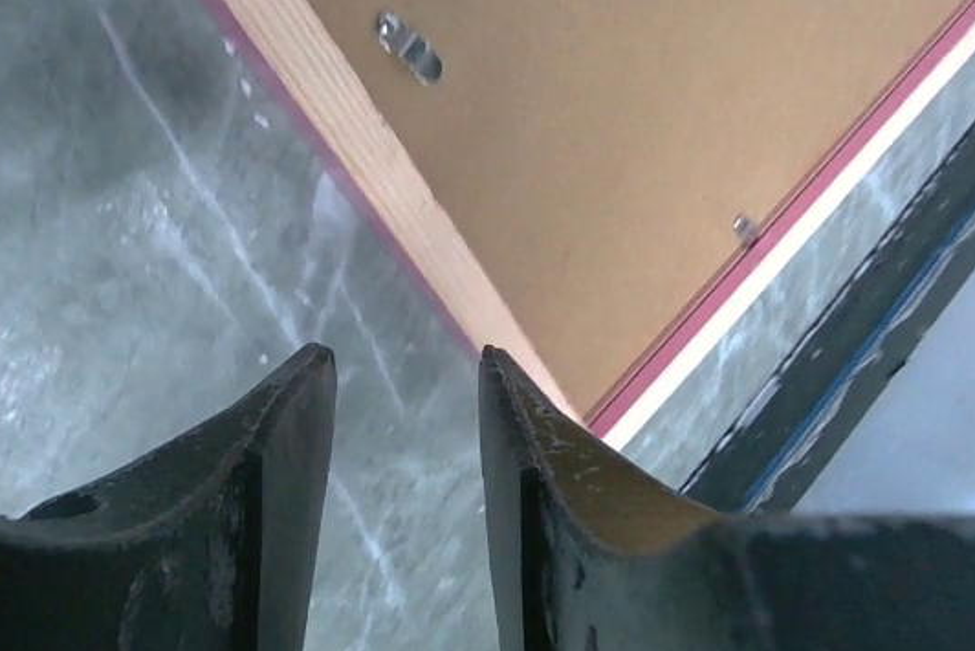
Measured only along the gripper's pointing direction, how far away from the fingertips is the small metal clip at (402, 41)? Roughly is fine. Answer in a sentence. The forward offset of the small metal clip at (402, 41) from the gripper's fingertips along the gripper's axis is 9 cm.
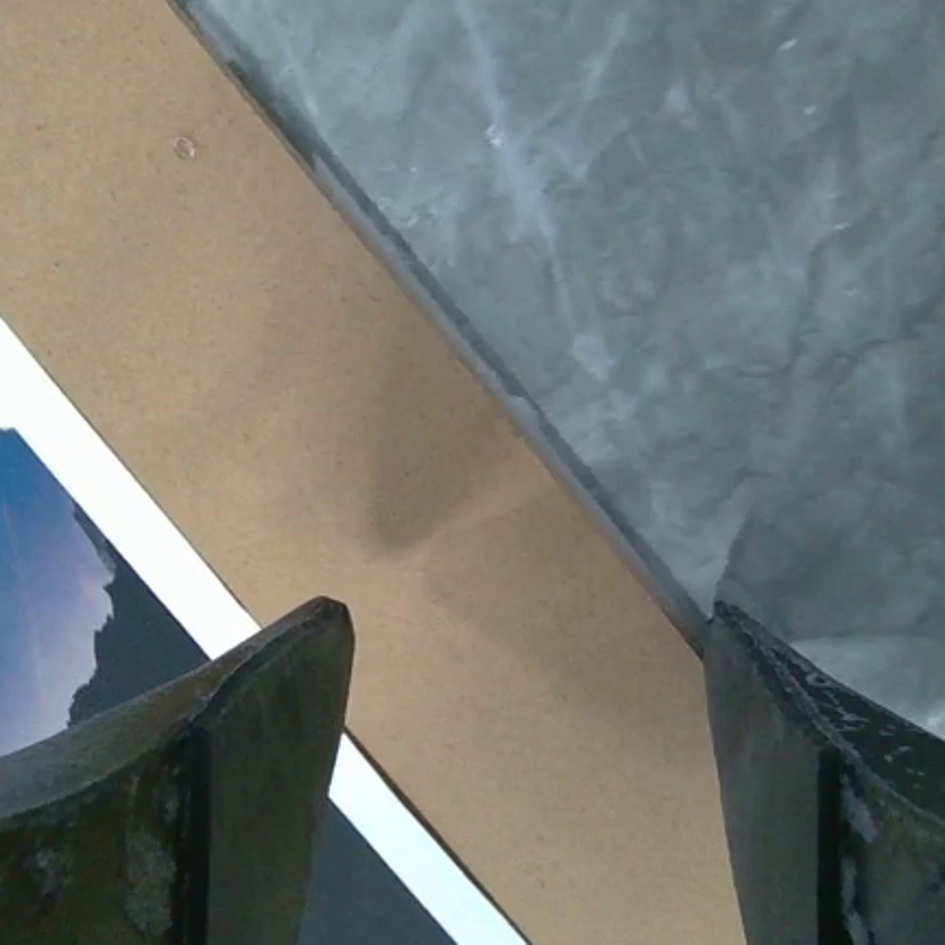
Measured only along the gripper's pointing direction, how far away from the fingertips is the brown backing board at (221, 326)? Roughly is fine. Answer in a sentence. The forward offset of the brown backing board at (221, 326) from the gripper's fingertips along the gripper's axis is 4 cm.
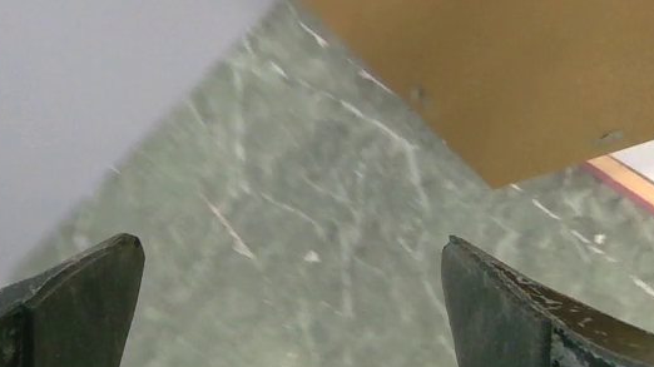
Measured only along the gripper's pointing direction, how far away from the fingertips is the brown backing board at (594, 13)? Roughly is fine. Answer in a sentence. The forward offset of the brown backing board at (594, 13) from the gripper's fingertips along the gripper's axis is 18 cm.
